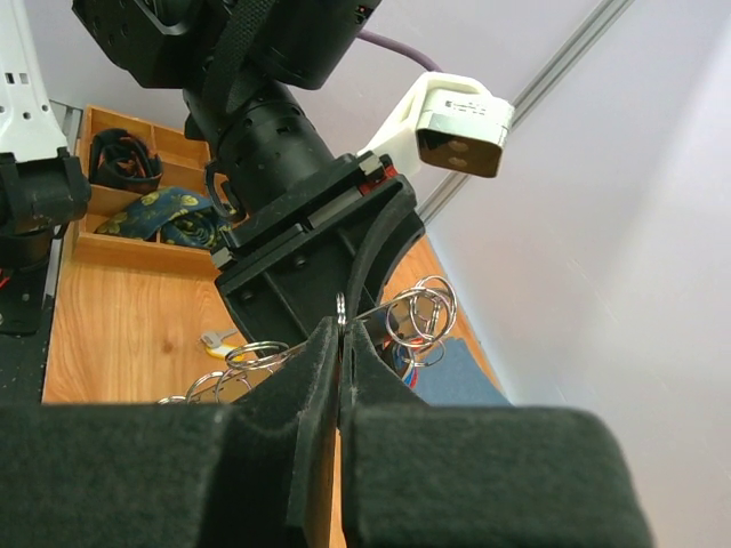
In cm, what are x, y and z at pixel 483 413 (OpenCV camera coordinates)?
(0.9, 1.1, 3.3)

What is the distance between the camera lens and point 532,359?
32.31 inches

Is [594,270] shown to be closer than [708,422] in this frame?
No

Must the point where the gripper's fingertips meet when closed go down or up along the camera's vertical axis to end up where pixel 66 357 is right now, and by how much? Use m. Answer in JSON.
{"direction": "down", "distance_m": 0.069}

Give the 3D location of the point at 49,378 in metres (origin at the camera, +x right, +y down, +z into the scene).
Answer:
(-0.305, 0.105, 0.430)

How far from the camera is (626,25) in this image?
2.513 ft

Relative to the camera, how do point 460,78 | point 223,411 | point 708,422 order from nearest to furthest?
1. point 223,411
2. point 460,78
3. point 708,422

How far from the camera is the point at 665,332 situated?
0.66 metres

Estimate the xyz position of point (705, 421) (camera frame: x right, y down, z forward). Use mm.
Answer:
(471, 207, 603)

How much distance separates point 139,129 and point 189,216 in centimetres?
19.4

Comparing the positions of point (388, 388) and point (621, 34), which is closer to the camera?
point (388, 388)

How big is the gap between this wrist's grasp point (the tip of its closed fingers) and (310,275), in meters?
0.06

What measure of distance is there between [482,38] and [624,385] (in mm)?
631

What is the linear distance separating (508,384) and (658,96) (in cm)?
55.5

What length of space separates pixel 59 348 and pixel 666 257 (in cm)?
80.9

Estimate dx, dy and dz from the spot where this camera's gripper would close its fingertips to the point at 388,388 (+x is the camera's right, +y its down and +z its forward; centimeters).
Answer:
(1.2, 0.3, -6.2)

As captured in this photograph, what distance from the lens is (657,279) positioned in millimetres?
674

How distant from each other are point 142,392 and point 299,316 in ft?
1.17

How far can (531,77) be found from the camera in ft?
2.87

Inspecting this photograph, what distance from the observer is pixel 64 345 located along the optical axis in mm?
457

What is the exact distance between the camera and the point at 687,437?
61.5cm

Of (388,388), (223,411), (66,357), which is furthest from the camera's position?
(66,357)

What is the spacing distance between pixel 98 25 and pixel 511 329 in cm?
80.0

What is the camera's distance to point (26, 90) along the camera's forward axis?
37.1 cm

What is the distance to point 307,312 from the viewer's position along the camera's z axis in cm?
20.3

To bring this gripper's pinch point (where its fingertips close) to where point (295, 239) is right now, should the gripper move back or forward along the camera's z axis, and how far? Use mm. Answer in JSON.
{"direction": "forward", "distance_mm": 52}

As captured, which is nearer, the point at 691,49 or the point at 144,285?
the point at 144,285
